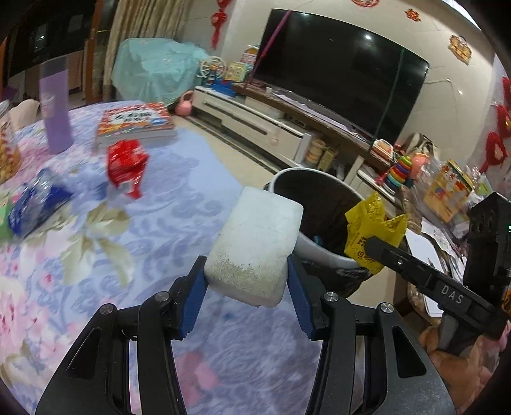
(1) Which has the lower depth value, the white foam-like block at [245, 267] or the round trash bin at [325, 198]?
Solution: white foam-like block
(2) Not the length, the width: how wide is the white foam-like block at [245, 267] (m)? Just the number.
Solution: 0.043
